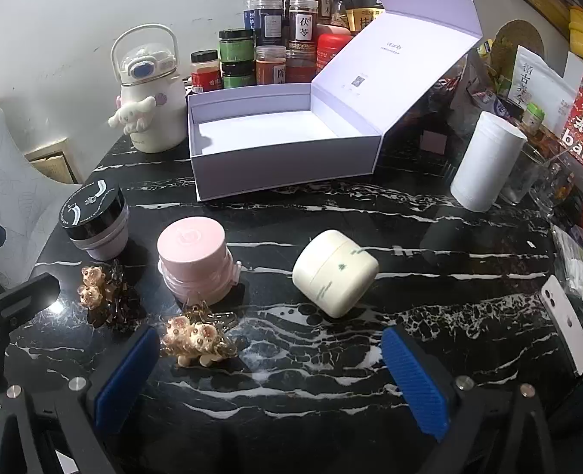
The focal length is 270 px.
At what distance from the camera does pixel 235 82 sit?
491 millimetres

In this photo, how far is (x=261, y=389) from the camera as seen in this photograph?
161mm

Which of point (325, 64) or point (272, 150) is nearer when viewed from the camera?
point (272, 150)

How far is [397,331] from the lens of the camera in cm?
10.1

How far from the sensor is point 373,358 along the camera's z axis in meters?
0.18

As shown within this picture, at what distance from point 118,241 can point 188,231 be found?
92 mm

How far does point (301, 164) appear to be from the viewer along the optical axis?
0.29 metres

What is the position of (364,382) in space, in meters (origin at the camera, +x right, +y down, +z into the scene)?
(0.055, 0.105, 0.167)

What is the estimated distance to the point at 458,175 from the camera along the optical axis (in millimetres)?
313

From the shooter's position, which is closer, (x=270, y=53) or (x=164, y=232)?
(x=164, y=232)

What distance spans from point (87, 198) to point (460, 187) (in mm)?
438

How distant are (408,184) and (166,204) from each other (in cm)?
30.9

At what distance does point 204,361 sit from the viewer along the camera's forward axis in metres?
0.16

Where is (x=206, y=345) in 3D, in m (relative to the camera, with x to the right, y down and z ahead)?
(-0.049, 0.064, 0.141)

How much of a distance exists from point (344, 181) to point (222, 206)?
0.15 m

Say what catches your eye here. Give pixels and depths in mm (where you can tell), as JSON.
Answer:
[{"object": "phone", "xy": [565, 330]}, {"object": "lavender box", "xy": [281, 140]}, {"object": "cream jar", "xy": [334, 272], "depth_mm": 167}]

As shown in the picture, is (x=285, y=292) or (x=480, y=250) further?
(x=480, y=250)

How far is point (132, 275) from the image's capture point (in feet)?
0.70
